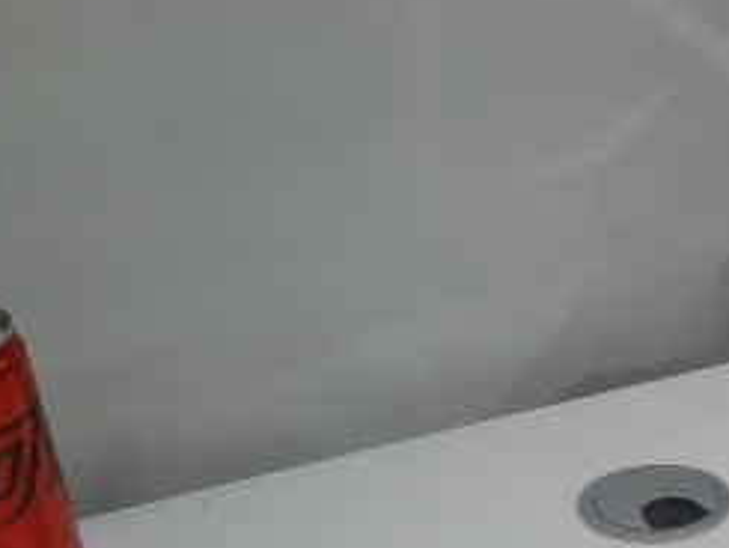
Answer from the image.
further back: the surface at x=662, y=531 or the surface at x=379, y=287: The surface at x=379, y=287
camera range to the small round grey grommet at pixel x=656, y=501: 55.4 cm
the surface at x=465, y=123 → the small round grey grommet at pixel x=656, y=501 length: 19.3 cm
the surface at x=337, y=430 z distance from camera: 66.2 cm
